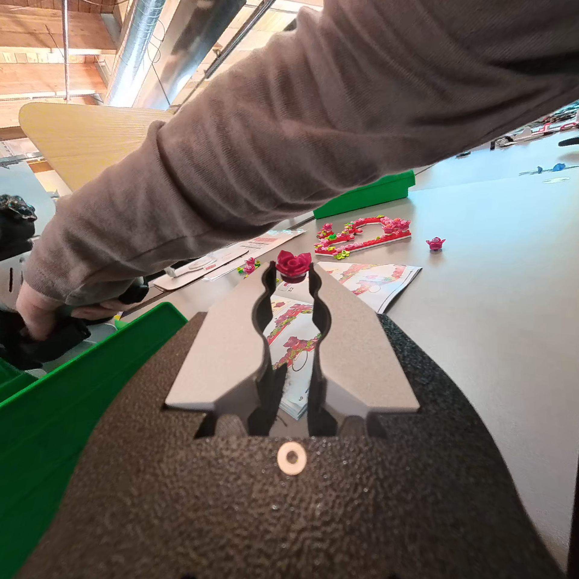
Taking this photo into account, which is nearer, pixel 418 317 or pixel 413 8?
pixel 413 8

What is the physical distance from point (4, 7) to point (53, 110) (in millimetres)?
4628

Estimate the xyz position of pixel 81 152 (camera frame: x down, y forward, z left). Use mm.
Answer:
(-248, 440, 376)

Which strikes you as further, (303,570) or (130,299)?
(130,299)

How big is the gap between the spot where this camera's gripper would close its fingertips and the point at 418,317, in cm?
15.7

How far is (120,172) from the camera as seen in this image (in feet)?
0.54

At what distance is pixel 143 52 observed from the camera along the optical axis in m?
2.96

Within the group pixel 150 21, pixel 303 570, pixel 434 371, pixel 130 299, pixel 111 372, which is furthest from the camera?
pixel 150 21

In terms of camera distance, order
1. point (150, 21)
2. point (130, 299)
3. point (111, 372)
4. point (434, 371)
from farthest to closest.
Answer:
point (150, 21) → point (130, 299) → point (111, 372) → point (434, 371)

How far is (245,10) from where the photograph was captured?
12.438ft

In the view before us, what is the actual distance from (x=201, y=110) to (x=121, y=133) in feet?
1.62

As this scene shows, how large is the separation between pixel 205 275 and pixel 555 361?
54.9 cm

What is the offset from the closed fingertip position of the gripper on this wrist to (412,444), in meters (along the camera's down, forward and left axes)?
(0.051, -0.097, -0.028)

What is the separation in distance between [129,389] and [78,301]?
0.19 m

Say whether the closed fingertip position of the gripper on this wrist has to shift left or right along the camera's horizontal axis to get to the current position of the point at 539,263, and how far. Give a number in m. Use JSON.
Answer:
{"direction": "right", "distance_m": 0.264}

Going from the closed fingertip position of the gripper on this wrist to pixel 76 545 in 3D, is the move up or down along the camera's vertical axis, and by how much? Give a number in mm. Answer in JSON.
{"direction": "down", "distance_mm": 56}

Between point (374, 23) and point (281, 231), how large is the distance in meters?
0.63

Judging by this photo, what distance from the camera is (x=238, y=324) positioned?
0.09 meters

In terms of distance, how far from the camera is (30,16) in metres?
2.87

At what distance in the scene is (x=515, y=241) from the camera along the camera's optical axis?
1.019 feet

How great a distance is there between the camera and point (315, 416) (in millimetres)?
173

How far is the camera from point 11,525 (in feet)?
0.40

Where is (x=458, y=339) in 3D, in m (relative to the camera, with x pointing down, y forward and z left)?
(0.041, 0.202, -0.141)

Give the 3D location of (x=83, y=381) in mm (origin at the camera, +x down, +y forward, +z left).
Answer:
(52, 139, 118)

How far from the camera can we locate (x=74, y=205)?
6.61 inches

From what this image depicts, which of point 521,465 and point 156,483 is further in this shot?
point 521,465

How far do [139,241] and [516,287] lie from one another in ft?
1.11
